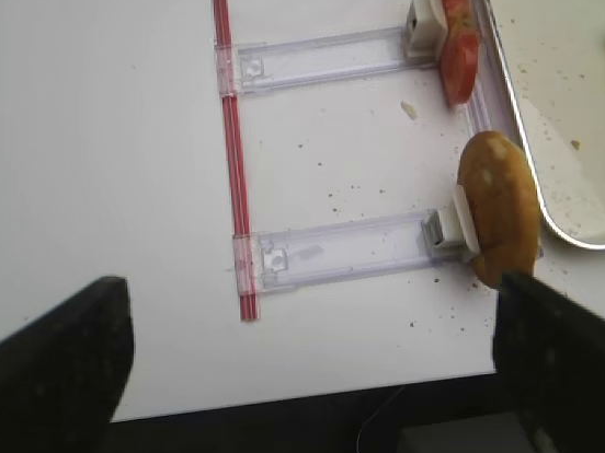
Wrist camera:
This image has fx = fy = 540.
For this image, determine the depth of point x=186, y=177. Use inches. Depth: 14.3 inches.
Point x=484, y=287 is how far from the camera? Use inches. 4.3 inches from the camera.
Estimate the distance from the camera to point x=214, y=34. Use inches. It's 15.1 inches away.
Find the depth of point x=489, y=108. Use inches. Looks like 14.0 inches.
Would you say point x=175, y=61 lies more than 6 inches from where the camera is? Answer yes or no. yes
Guess how far point x=209, y=322 is from the lens. Use inches. 13.4 inches or so.
Let me know the depth of point x=135, y=14. Use inches. Its depth is about 15.4 inches.
